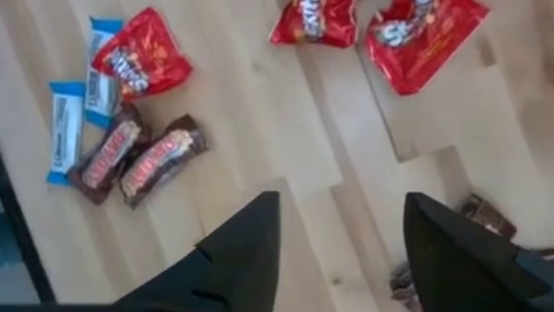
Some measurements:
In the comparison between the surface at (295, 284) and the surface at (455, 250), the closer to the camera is the surface at (455, 250).
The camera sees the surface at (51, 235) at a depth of 44.3 cm.
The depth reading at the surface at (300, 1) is 30.1 cm.
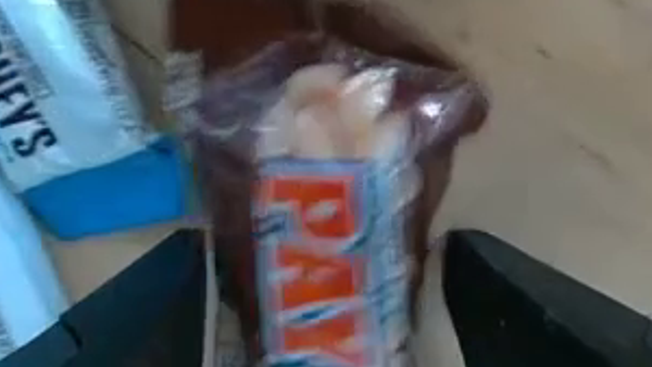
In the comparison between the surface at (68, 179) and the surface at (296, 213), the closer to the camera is the surface at (296, 213).
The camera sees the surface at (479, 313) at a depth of 10.0 cm.
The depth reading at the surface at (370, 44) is 10.1 cm.
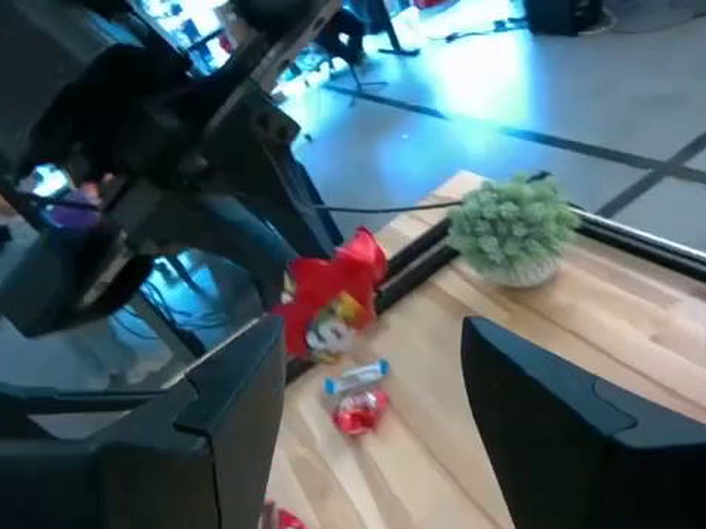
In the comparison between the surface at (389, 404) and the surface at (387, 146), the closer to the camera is the surface at (389, 404).
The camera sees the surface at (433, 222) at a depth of 82.7 cm.
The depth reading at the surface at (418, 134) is 312.1 cm.
